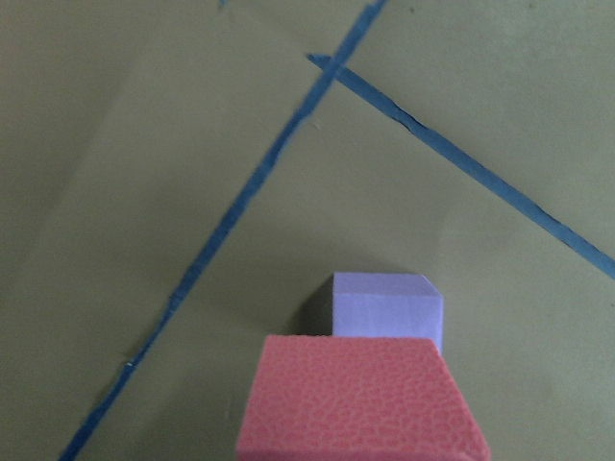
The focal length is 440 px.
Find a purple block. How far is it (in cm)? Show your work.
Location: (375, 304)
Edges: (332, 305), (442, 314)
Apparent size = sqrt((442 - 332)^2 + (314 - 305)^2) = 110 px
True size: about 6.0 cm
Depth = focal length * true size / apparent size = 440 * 6.0 / 110 = 24.0 cm
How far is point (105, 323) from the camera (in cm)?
32.0
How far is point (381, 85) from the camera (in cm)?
29.0
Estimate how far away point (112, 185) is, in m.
0.309
